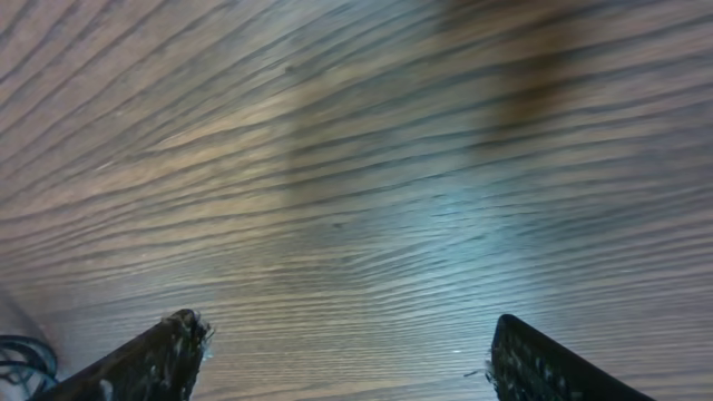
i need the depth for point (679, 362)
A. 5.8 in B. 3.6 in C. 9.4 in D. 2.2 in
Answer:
A. 5.8 in
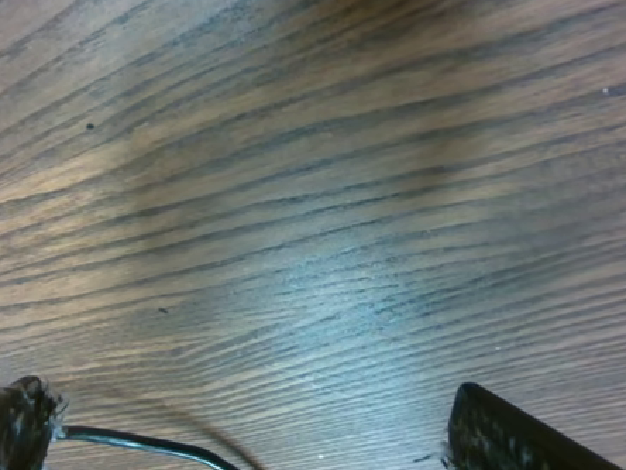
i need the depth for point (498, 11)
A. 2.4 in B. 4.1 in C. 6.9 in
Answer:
B. 4.1 in
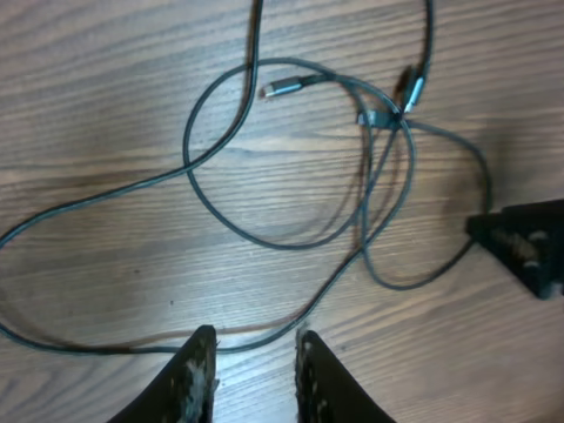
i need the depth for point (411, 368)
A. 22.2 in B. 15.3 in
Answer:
B. 15.3 in
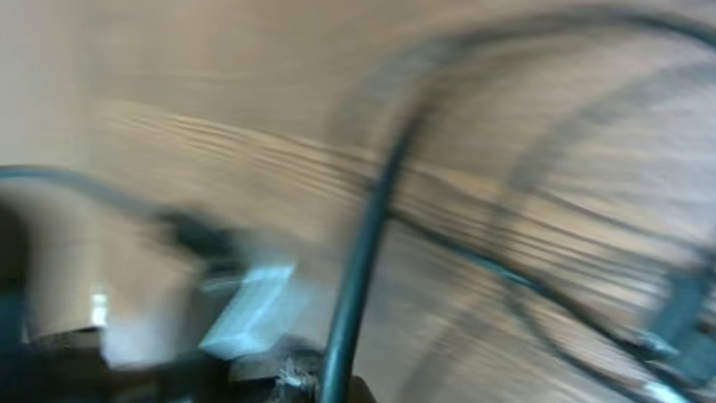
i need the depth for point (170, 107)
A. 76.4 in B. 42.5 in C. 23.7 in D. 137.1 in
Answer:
C. 23.7 in
